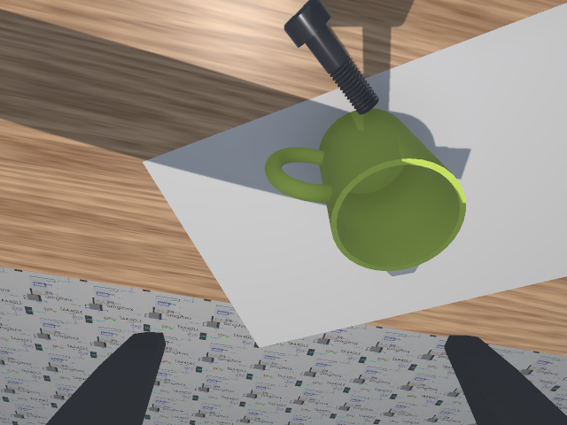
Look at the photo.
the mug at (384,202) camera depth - 242mm
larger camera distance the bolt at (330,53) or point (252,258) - point (252,258)
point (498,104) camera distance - 228mm
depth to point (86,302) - 1592mm
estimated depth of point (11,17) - 206mm
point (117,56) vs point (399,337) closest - point (117,56)
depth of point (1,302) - 1602mm
